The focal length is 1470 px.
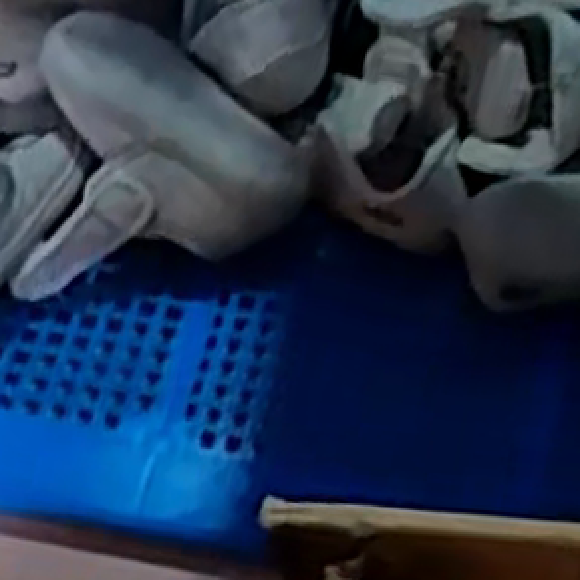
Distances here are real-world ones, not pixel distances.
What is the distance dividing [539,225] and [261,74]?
17.3 cm

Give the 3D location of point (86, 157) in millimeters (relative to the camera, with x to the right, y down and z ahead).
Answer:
(-105, -68, 795)

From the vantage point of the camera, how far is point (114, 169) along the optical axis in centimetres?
77.8

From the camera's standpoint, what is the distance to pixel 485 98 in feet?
2.604

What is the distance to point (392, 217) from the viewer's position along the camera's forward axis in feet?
2.577

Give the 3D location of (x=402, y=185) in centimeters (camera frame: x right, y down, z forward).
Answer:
(5.9, -5.4, 77.5)

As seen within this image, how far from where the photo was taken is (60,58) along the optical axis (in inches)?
30.84

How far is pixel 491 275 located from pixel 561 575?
0.342 meters

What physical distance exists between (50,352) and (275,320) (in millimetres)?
125

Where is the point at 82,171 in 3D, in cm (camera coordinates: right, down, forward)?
(-10.8, -6.1, 79.5)

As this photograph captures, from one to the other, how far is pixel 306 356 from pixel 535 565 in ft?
1.207

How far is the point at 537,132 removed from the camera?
2.623ft

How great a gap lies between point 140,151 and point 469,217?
17.3cm

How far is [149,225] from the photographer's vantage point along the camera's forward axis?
790 millimetres

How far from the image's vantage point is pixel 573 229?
2.456ft

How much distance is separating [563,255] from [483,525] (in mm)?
319

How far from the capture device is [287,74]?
0.814m

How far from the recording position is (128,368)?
82.3 cm
